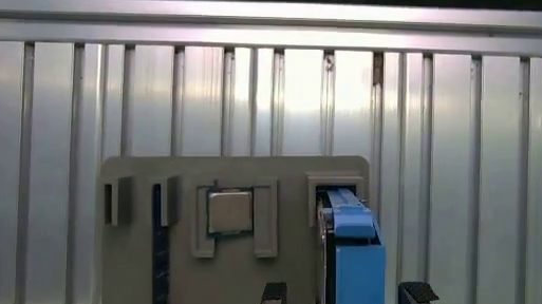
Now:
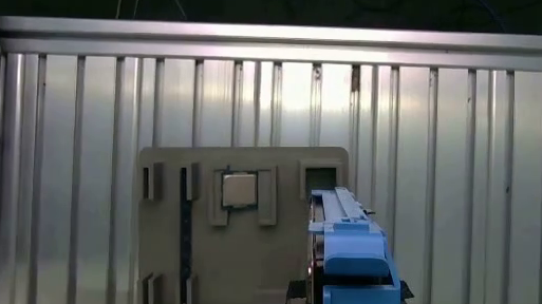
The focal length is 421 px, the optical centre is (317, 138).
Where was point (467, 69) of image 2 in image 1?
[518, 56]
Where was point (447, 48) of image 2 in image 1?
[492, 30]
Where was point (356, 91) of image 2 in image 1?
[379, 85]
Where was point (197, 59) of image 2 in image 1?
[176, 46]
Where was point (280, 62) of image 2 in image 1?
[282, 49]
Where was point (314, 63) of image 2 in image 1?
[325, 50]
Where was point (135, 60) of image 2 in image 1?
[98, 48]
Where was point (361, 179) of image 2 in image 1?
[386, 199]
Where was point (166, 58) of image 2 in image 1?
[137, 45]
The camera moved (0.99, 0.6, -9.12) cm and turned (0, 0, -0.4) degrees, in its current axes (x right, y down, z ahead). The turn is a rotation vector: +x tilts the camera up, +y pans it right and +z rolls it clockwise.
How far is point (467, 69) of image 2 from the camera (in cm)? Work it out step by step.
Same point in image 1: (518, 56)
Lens distortion: small
Corrected for the turn = (518, 56) rotated by (0, 0, 0.4) degrees = (519, 57)
Parallax in x = 519 - 467 = 52 px
Pixels from centre = 519 - 317 = 202 px
Depth = (focal length · move right - pixels from centre · move ahead) / parallax = (421 · 0.99 - 202 · (-9.12)) / 52 = (416.79 - (-1842.24)) / 52 = 2259.03 / 52 = 43.4 cm
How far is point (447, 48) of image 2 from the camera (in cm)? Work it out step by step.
Same point in image 1: (492, 30)
Lens distortion: small
Corrected for the turn = (492, 30) rotated by (0, 0, 0.4) degrees = (493, 31)
Parallax in x = 493 - 447 = 46 px
Pixels from centre = 493 - 317 = 176 px
Depth = (focal length · move right - pixels from centre · move ahead) / parallax = (421 · 0.99 - 176 · (-9.12)) / 46 = (416.79 - (-1605.12)) / 46 = 2021.91 / 46 = 44.0 cm
